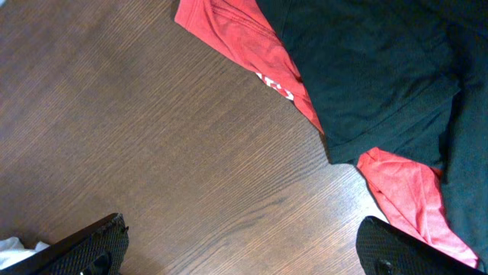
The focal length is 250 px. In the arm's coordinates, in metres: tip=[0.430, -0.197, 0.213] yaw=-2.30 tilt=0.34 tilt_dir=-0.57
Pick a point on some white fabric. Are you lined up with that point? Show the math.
White fabric: pixel (14, 253)
Where the gripper would land: (252, 147)
Gap right in the image ≈ -0.333 m
Gap up in the image ≈ -0.155 m
Image right, in the arm's axes = (cos(yaw), sin(yaw)) = (cos(-2.30), sin(-2.30)) = (-0.666, -0.746)
Image up, in the arm's axes = (-sin(yaw), cos(yaw)) = (0.746, -0.666)
Move = gap right × image right + gap up × image up = -0.333 × (-0.666, -0.746) + (-0.155) × (0.746, -0.666) = (0.106, 0.352) m
Target = tip + move = (0.430, -0.197) + (0.106, 0.352) = (0.536, 0.155) m
Distance to move = √(0.106² + 0.352²) = 0.368 m
Lined up (within 0.02 m)? 0.368 ≥ 0.02, so no
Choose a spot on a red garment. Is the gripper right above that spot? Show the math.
Red garment: pixel (226, 22)
Where the gripper would land: (252, 147)
Gap right in the image ≈ -0.032 m
Gap up in the image ≈ 0.147 m
Image right, in the arm's axes = (cos(yaw), sin(yaw)) = (cos(-2.30), sin(-2.30)) = (-0.666, -0.746)
Image up, in the arm's axes = (-sin(yaw), cos(yaw)) = (0.746, -0.666)
Move = gap right × image right + gap up × image up = -0.032 × (-0.666, -0.746) + 0.147 × (0.746, -0.666) = (0.131, -0.074) m
Target = tip + move = (0.430, -0.197) + (0.131, -0.074) = (0.561, -0.271) m
Distance to move = √(0.131² + (-0.074)²) = 0.150 m
Lined up (within 0.02 m)? 0.150 ≥ 0.02, so no
